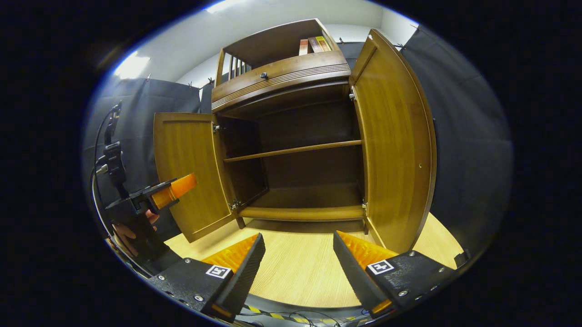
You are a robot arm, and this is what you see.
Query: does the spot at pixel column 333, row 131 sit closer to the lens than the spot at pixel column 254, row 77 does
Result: No.
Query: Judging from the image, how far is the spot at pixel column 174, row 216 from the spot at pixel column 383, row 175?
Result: 660 millimetres.
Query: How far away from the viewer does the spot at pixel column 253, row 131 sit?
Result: 857 millimetres.
